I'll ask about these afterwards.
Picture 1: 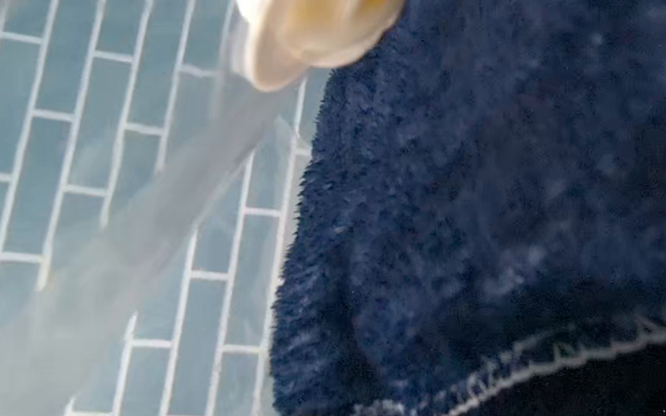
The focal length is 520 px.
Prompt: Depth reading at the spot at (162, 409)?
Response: 56.8cm

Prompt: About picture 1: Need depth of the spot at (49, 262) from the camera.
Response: 56.1cm

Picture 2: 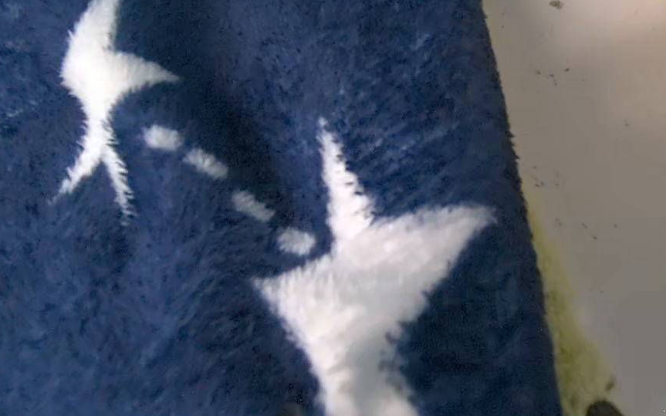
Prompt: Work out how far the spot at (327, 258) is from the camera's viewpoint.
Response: 13.6cm

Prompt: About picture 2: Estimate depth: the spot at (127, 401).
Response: 15.0cm

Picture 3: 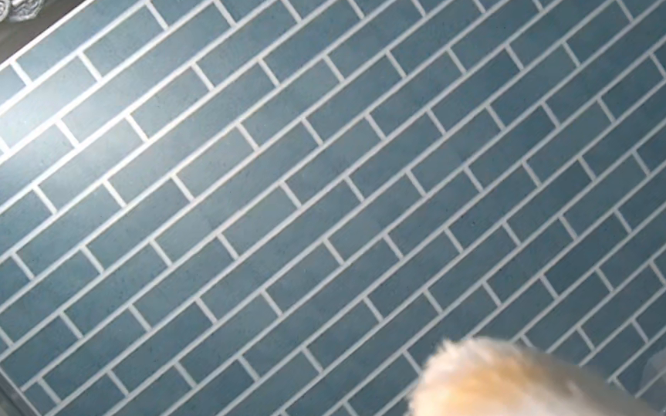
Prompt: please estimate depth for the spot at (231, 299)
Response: 67.2cm

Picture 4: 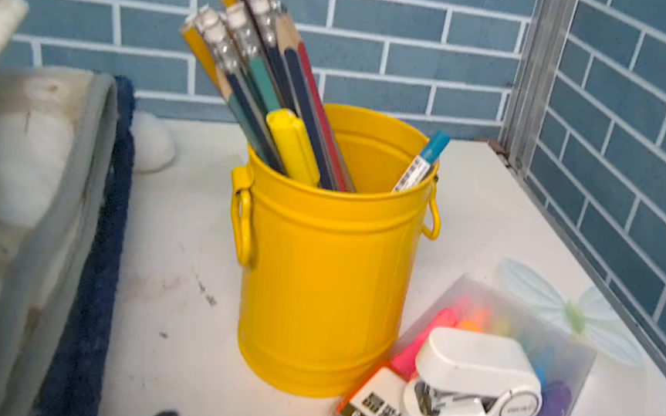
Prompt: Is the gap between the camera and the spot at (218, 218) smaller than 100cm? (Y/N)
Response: Y

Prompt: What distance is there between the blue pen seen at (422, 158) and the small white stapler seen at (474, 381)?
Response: 10.3cm

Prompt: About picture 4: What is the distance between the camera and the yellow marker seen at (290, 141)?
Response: 23.9cm

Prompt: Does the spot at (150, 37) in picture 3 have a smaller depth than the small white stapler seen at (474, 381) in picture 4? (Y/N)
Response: N

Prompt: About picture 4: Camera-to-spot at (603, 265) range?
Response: 47.6cm

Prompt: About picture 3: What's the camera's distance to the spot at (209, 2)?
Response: 61.6cm

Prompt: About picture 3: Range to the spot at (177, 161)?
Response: 64.8cm

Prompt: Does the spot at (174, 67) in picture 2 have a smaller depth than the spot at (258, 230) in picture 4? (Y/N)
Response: Y

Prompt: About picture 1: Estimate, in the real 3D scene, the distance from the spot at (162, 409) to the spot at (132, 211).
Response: 17.9cm

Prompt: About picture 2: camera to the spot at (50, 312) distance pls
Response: 17.7cm

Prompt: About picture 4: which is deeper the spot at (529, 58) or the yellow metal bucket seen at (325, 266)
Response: The spot at (529, 58)

